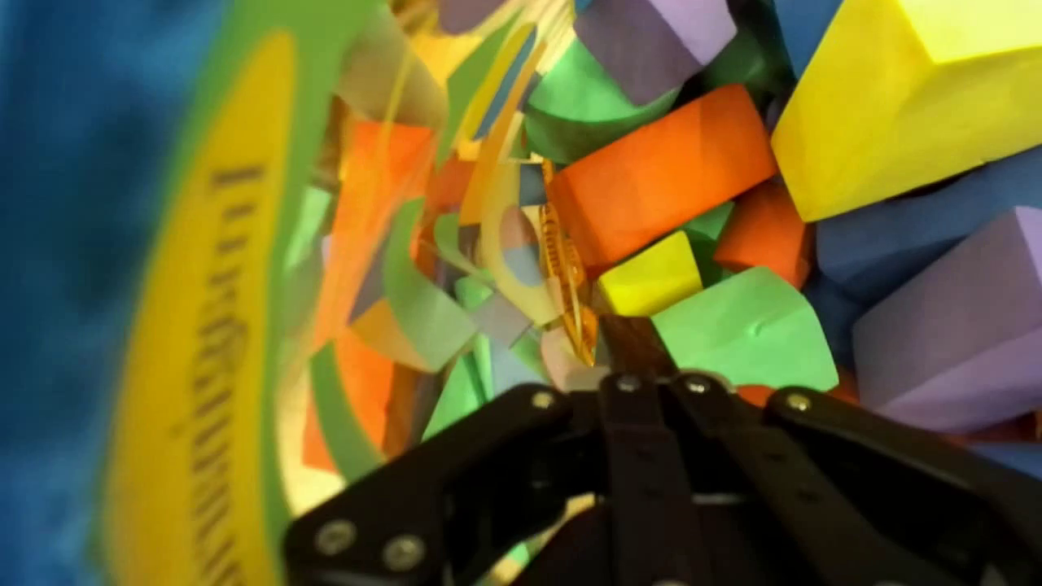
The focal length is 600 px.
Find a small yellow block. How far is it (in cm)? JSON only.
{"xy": [656, 279], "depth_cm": 23.7}
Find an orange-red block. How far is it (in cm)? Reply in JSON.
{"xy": [696, 157], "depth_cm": 21.4}
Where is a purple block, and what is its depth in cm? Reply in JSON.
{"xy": [949, 336], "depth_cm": 18.2}
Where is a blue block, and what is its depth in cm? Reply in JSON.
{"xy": [881, 241], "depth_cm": 20.7}
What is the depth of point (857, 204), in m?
0.20
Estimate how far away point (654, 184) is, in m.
0.21
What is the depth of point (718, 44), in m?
0.18
